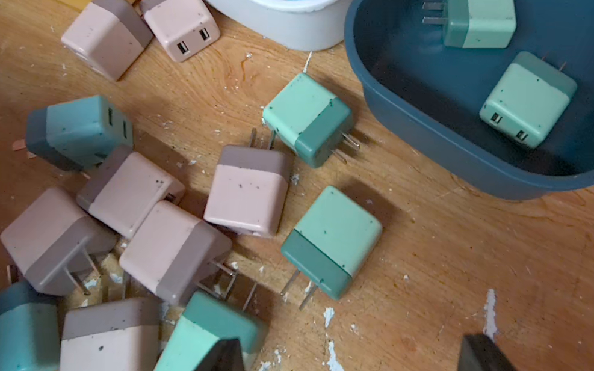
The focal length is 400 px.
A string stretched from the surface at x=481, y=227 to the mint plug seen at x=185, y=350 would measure 176 mm.
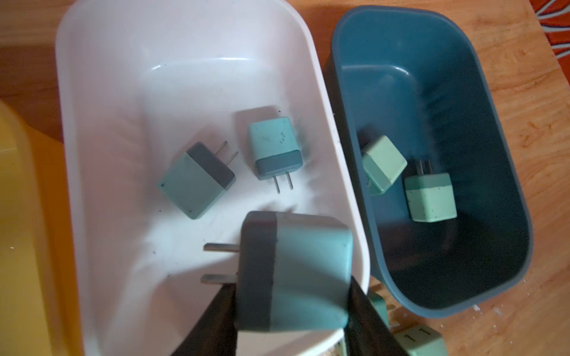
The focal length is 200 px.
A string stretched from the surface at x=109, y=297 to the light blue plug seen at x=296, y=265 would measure 111 mm.
